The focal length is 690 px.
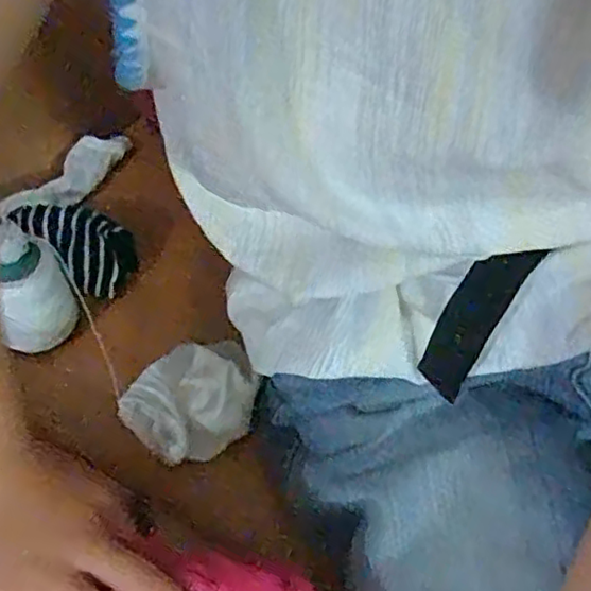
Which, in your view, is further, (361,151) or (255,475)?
(255,475)

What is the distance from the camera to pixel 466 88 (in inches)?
9.87

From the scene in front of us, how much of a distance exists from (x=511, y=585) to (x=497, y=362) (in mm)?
124

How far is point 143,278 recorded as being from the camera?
0.654 metres

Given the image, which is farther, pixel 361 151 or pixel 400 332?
pixel 400 332

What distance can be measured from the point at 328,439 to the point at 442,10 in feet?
0.977

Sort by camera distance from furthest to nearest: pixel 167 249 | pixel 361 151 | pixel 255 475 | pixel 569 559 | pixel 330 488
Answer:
1. pixel 167 249
2. pixel 255 475
3. pixel 330 488
4. pixel 569 559
5. pixel 361 151

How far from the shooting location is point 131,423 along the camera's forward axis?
530mm

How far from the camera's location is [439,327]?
1.328ft

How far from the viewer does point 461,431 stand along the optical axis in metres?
0.416

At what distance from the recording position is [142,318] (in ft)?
2.144

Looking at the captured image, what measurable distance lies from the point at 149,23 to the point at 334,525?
0.302 meters

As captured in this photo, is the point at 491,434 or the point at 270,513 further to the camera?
the point at 270,513

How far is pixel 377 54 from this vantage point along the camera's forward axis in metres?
0.249

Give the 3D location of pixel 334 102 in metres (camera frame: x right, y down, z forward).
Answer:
(0.015, -0.076, 0.268)

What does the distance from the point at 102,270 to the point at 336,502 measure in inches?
11.93

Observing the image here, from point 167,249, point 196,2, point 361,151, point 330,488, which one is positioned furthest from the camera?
point 167,249

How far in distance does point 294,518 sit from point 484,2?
0.327 metres

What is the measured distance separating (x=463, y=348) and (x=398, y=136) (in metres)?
0.166

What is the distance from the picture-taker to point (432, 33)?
242 millimetres

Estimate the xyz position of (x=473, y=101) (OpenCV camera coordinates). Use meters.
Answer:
(0.066, -0.072, 0.253)

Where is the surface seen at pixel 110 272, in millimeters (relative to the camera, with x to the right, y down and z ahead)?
(-165, -21, 610)

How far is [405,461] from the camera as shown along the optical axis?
0.418 meters
